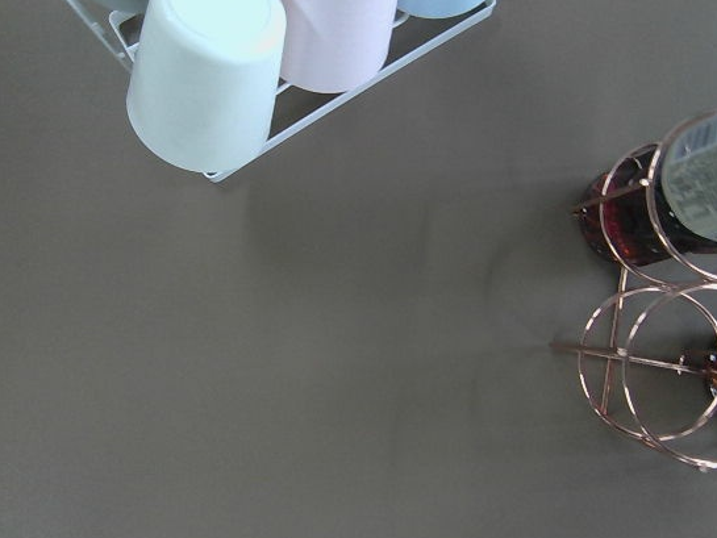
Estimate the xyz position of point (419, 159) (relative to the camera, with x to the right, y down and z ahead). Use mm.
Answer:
(41, -73, 411)

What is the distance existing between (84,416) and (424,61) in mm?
324

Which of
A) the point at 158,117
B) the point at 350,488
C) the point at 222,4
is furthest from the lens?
the point at 350,488

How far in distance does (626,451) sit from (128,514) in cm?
32.4

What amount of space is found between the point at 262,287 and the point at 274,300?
12 mm

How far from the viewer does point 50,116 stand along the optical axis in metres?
0.408

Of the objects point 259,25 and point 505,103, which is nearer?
point 259,25

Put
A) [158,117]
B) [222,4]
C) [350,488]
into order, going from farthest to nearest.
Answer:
[350,488], [158,117], [222,4]

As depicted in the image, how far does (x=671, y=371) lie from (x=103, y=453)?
0.374 metres

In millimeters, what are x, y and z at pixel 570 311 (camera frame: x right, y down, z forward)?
(140, 28, 405)

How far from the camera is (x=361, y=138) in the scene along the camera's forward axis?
1.349ft

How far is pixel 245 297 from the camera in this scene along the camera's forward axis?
1.320 feet

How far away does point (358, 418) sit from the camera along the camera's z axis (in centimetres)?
39.8

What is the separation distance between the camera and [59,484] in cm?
39.2

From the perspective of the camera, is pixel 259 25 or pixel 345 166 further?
pixel 345 166

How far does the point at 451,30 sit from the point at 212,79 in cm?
21.0

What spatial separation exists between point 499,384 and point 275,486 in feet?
0.521

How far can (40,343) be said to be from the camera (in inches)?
15.66

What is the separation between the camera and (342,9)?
27.2 cm

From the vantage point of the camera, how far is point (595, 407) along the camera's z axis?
39.9 cm

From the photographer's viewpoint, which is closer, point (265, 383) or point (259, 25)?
point (259, 25)

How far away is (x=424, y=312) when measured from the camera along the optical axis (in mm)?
403

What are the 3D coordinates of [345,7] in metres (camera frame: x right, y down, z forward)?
(-0.006, -0.116, 0.271)
